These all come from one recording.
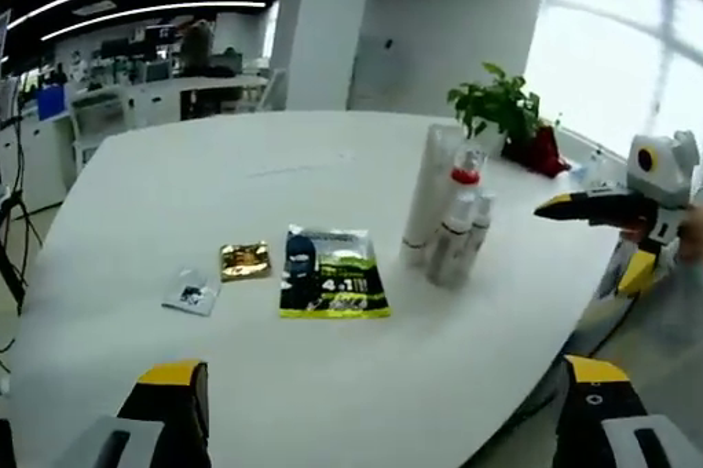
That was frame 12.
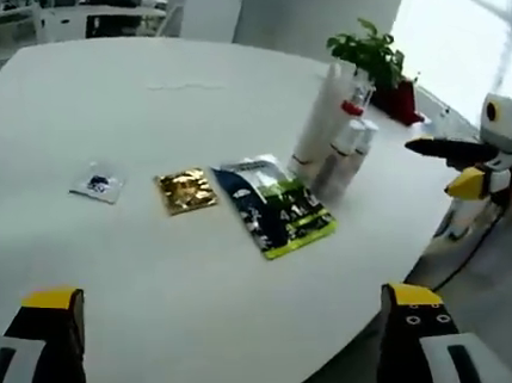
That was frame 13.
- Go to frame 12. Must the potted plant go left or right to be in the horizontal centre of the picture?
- left
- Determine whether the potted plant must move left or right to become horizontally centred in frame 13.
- left
